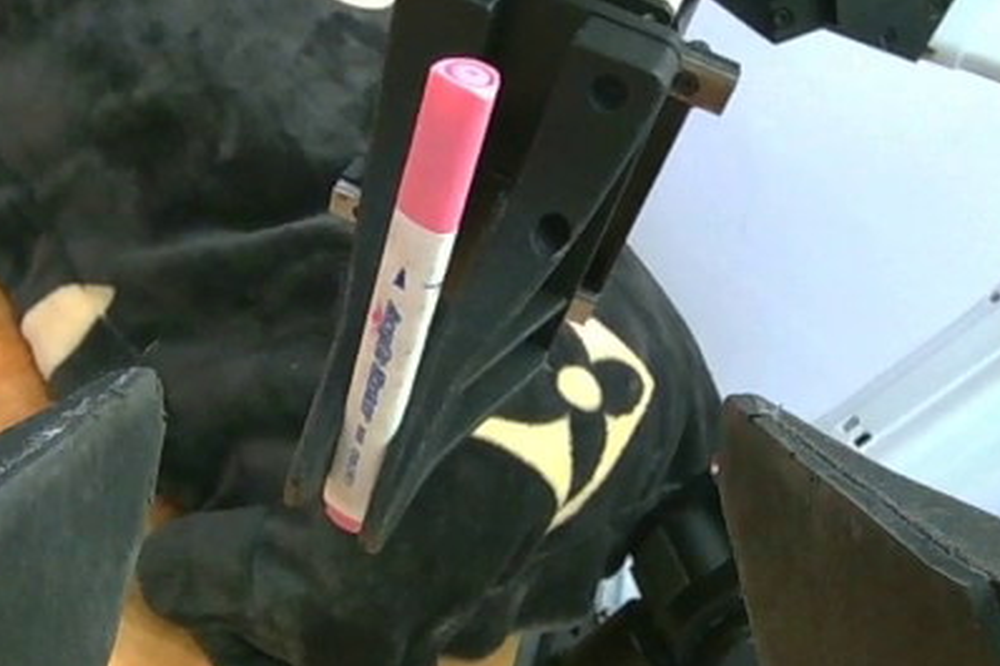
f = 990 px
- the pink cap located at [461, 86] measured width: 1.2 centimeters.
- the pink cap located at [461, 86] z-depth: 16.6 centimeters.
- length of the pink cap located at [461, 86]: 3.1 centimeters.
